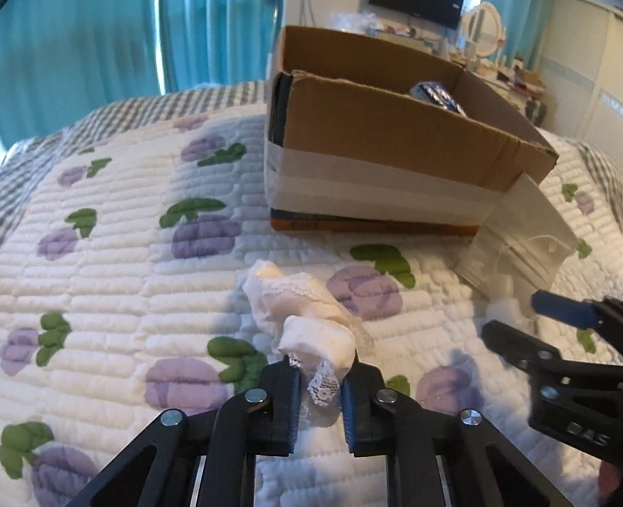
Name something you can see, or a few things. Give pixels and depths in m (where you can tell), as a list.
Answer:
- white lace cloth (302, 312)
- quilted bedspread (97, 286): 0.144 m

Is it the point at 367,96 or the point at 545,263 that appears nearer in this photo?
the point at 367,96

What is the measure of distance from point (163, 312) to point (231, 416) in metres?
0.102

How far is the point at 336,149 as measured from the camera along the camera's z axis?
13.6cm

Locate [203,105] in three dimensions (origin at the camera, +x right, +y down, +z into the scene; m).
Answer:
(-0.148, -0.205, 0.318)

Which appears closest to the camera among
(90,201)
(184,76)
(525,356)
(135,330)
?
(525,356)

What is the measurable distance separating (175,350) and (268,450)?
3.61 inches

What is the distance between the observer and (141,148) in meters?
0.251

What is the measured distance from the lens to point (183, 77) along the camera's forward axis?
1.588 meters

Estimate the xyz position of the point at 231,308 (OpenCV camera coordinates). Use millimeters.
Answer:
(-46, 31, 152)

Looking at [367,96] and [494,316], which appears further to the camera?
[494,316]

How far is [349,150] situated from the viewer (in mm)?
137

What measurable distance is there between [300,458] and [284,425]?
0.057m

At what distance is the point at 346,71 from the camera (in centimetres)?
25.2

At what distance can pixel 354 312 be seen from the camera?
0.523 feet

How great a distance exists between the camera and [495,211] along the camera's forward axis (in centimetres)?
17.2

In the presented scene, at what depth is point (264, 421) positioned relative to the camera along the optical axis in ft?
0.227

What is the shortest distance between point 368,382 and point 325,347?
2.0 centimetres
